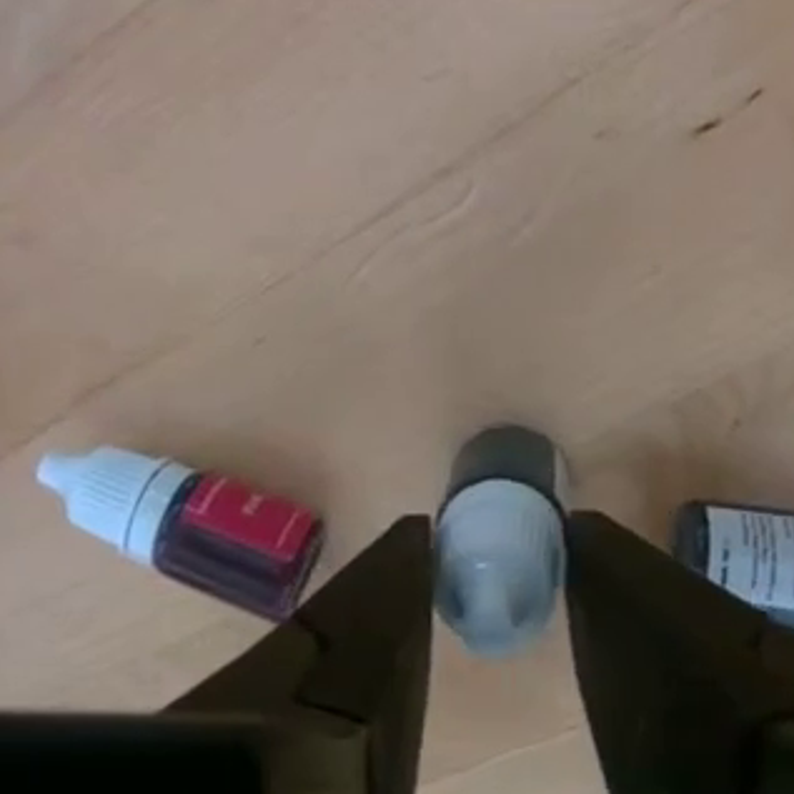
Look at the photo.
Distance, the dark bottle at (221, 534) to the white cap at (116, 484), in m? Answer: Around 0.021 m, point to point.
